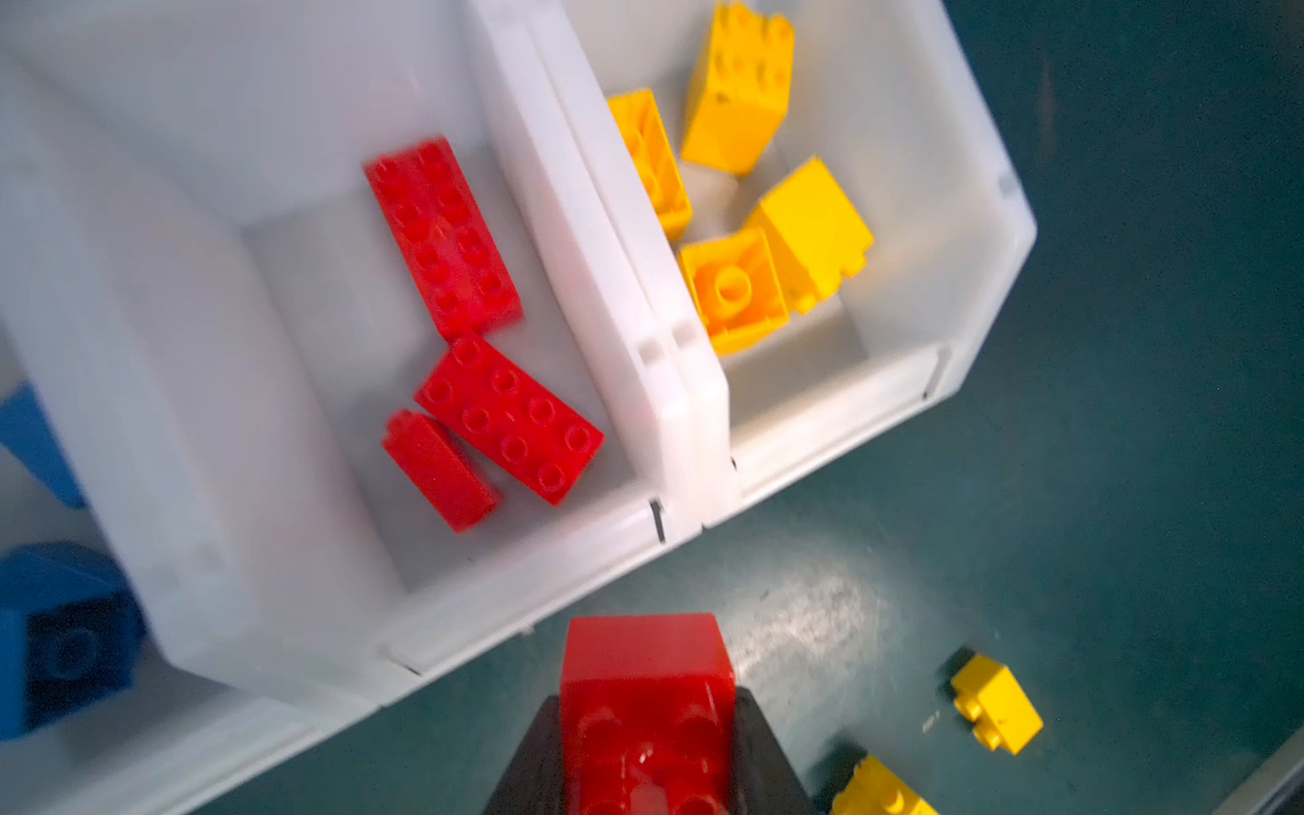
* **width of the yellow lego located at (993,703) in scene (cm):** 2.6
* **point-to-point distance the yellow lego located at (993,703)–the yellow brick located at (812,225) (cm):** 20.9
